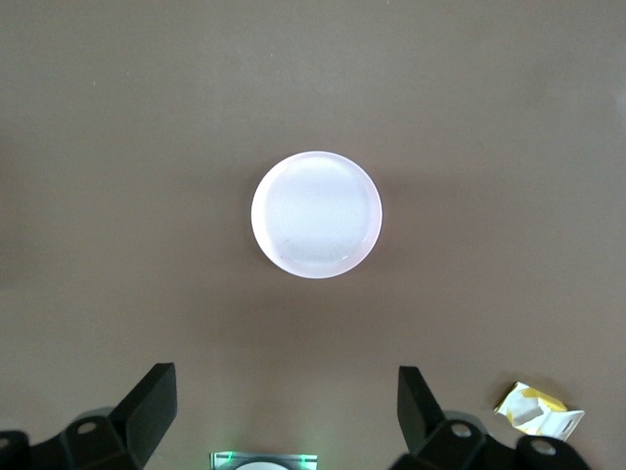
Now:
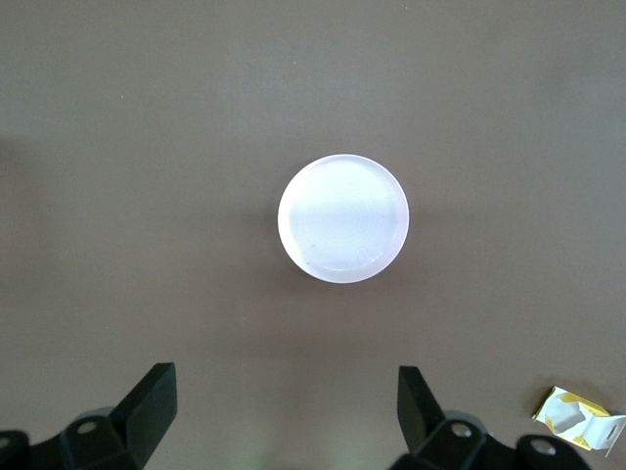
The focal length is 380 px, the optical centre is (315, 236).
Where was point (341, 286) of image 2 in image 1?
[315, 281]
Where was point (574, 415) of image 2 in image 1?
[533, 409]
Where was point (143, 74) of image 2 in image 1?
[116, 61]
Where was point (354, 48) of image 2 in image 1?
[333, 42]
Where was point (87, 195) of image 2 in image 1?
[61, 181]
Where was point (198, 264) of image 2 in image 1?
[173, 254]
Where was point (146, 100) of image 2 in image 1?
[119, 87]
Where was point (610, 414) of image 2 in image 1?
[568, 409]
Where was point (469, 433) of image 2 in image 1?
on the gripper
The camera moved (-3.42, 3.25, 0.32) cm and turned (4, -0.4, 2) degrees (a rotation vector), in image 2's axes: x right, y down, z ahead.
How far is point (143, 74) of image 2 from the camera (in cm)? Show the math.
In image 1: (116, 61)
Lens distortion: small
Corrected for the turn = (116, 61) rotated by (-4, 0.4, -2) degrees = (120, 99)
Parallax in y = 99 - 74 = 25 px
Pixels from centre = 99 - 236 = -137 px
Depth = (focal length × move down - pixels from centre × move ahead) / parallax = (380 × 3.25 - (-137) × 0.32) / 25 = (1235 - (-43.84)) / 25 = 1278.84 / 25 = 51.2 cm
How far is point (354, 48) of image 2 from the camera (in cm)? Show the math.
In image 1: (333, 42)
Lens distortion: small
Corrected for the turn = (333, 42) rotated by (-4, 0.4, -2) degrees = (329, 74)
Parallax in y = 74 - 48 = 26 px
Pixels from centre = 74 - 236 = -162 px
Depth = (focal length × move down - pixels from centre × move ahead) / parallax = (380 × 3.25 - (-162) × 0.32) / 26 = (1235 - (-51.84)) / 26 = 1286.84 / 26 = 49.5 cm
